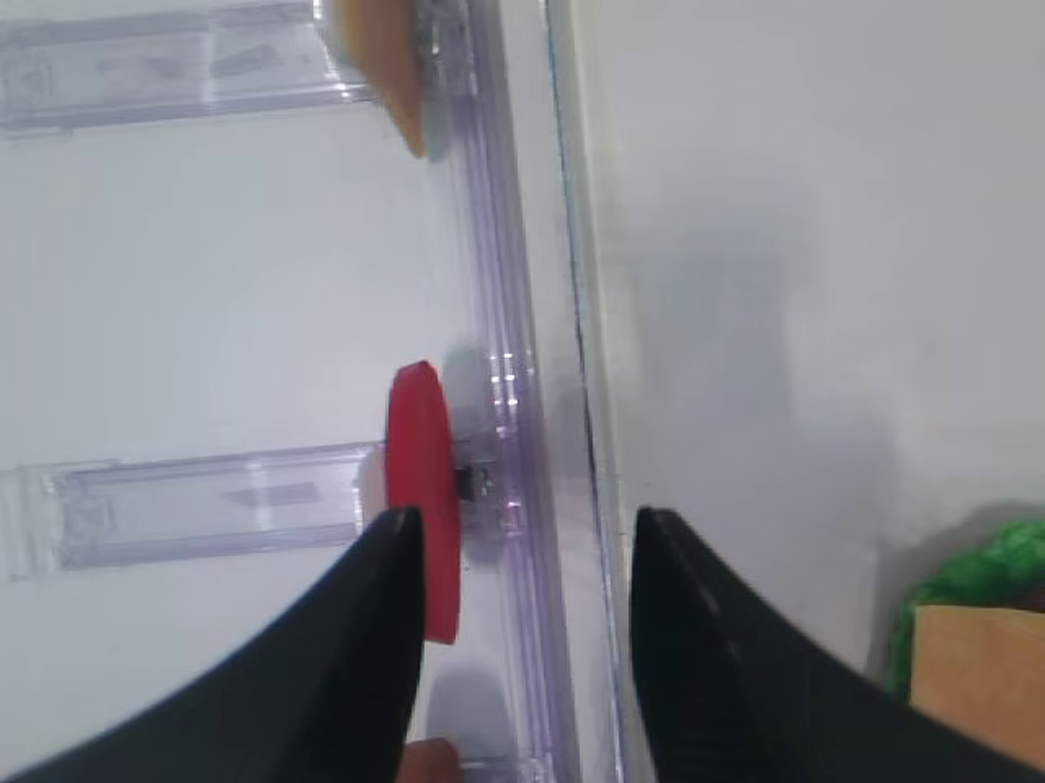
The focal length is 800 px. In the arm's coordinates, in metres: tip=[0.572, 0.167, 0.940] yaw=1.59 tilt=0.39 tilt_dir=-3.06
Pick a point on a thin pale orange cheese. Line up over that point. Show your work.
Thin pale orange cheese: pixel (977, 677)
Going straight down, the gripper lands at: (536, 442)
Gap right in the picture ~ 0.124 m
Gap up in the picture ~ -0.062 m
Picture right, in the arm's axes = (cos(yaw), sin(yaw)) = (cos(1.59), sin(1.59)) = (-0.019, 1.000)
Picture up, in the arm's axes = (-sin(yaw), cos(yaw)) = (-1.000, -0.019)
Move = gap right * picture right + gap up * picture up = 0.124 * (-0.019, 1.000) + (-0.062) * (-1.000, -0.019) = (0.060, 0.125) m
New position = tip + move = (0.572, 0.167) + (0.060, 0.125) = (0.632, 0.292) m
Distance to move = sqrt(0.060**2 + 0.125**2) = 0.139 m
Already lined up (within 0.02 m)? 0.139 >= 0.02, so no
